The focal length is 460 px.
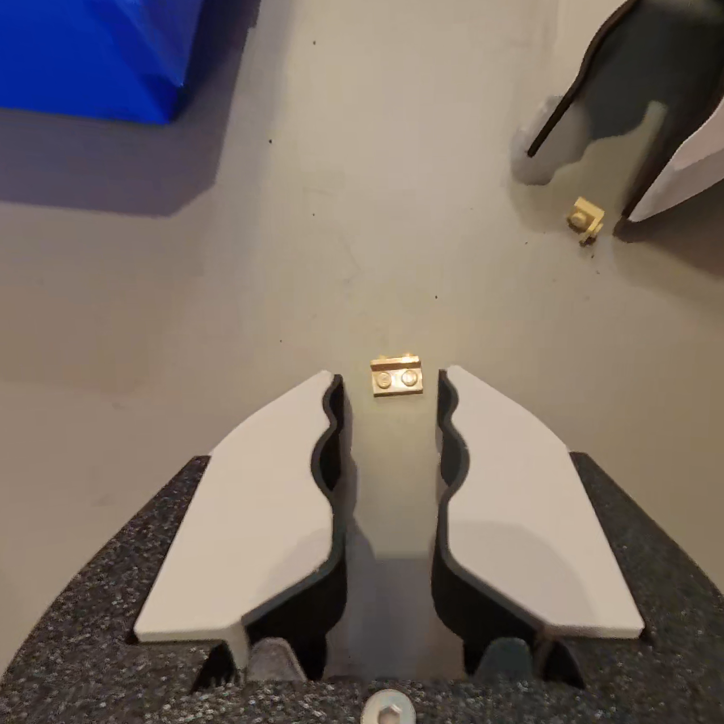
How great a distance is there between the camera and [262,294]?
160 mm

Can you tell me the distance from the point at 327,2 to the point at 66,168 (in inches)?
4.46

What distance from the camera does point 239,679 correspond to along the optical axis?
2.47 inches

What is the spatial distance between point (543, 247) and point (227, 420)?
11.9cm

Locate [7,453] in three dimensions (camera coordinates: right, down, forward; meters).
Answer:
(-0.114, 0.031, 0.155)

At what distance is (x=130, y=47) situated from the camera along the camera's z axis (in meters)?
0.140

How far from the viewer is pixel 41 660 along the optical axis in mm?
58

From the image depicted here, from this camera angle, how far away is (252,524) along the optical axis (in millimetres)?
77

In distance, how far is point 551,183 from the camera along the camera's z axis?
15.9 centimetres

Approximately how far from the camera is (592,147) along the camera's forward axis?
161 millimetres

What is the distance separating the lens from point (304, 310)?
0.157m

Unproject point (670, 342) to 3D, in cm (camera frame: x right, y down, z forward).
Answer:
(10.0, -0.5, 14.1)

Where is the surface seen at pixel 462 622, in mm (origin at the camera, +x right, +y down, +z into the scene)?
(17, 42, 68)

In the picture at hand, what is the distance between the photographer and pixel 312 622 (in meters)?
0.069
